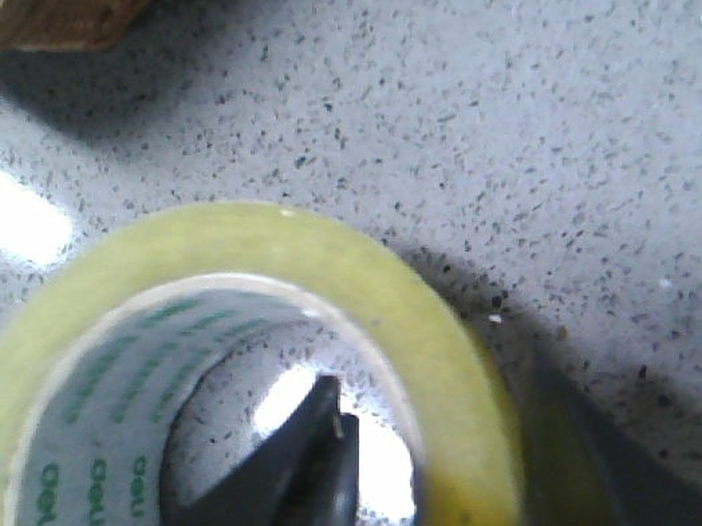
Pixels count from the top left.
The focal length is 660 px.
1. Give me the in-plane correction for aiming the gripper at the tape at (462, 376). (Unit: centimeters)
Right by 0.4cm / up by 0.8cm
